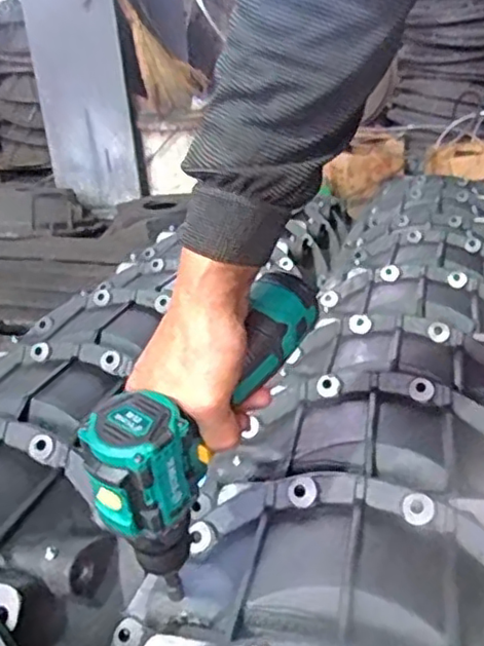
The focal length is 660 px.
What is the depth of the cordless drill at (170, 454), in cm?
46.3
